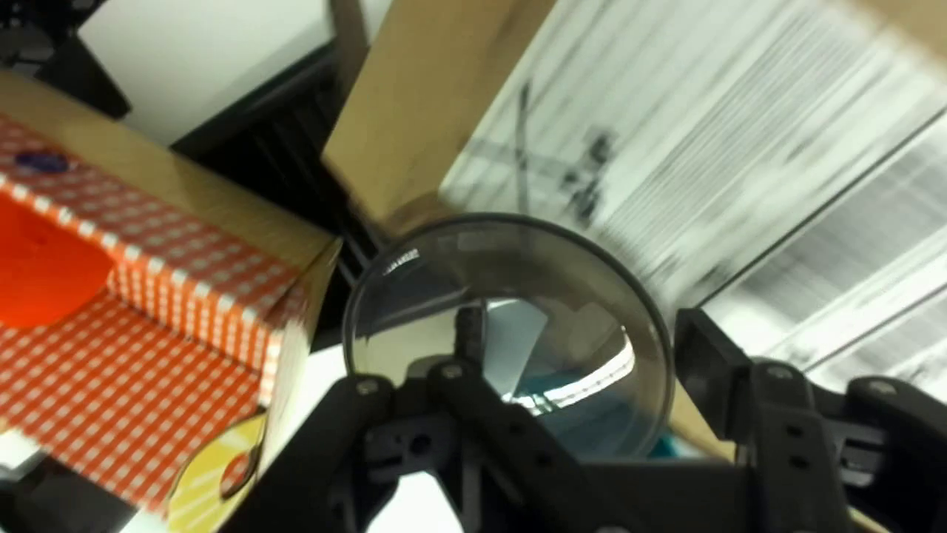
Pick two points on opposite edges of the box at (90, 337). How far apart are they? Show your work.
Actual size ≈ 18.3 cm
Edges: (37, 441), (184, 159)
Size in pixels = √((184 − 37)² + (441 − 159)²) = 318 px
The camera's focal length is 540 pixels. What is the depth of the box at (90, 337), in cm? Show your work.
Depth = focal length × actual size ÷ size in pixels = 540 × 18.3 ÷ 318 = 31.1 cm
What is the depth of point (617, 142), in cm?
15.8
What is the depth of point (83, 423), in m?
0.32
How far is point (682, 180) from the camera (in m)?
0.16
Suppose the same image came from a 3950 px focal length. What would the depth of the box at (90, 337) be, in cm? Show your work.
Depth = focal length × actual size ÷ size in pixels = 3950 × 18.3 ÷ 318 = 227.3 cm
